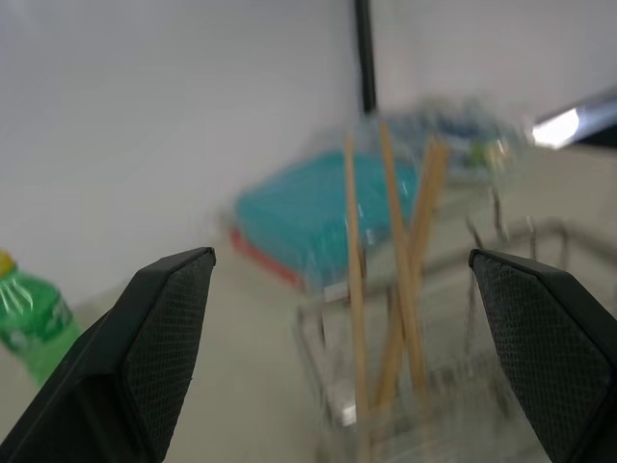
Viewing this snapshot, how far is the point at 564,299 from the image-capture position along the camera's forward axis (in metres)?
0.069

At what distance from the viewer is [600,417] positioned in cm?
6.1

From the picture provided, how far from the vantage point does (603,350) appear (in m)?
0.060

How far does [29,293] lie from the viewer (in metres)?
0.363

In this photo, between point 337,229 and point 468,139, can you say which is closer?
point 337,229

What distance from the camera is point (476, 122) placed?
619 millimetres

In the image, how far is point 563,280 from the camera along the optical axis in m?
0.074

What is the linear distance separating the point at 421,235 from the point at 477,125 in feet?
1.566

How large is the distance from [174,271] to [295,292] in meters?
0.379

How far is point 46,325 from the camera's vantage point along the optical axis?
375 mm

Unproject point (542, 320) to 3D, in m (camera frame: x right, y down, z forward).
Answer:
(0.045, 0.017, 0.072)

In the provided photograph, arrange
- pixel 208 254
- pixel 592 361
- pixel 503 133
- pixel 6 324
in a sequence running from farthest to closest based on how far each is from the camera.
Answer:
1. pixel 503 133
2. pixel 6 324
3. pixel 208 254
4. pixel 592 361

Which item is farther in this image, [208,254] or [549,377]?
[208,254]

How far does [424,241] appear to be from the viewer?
0.222 m

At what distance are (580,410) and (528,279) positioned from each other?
0.082 feet

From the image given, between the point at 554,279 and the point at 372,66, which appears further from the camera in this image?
the point at 372,66

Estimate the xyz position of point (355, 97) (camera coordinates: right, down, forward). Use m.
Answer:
(0.092, -0.270, 0.761)

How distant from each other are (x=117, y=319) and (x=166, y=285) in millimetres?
11

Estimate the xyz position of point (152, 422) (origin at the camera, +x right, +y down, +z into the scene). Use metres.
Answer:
(-0.027, 0.032, 0.064)

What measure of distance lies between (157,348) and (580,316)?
0.241 feet

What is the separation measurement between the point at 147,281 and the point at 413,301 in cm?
17.3

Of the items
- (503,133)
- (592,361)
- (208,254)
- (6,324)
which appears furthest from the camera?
(503,133)

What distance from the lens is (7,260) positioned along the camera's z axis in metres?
0.358
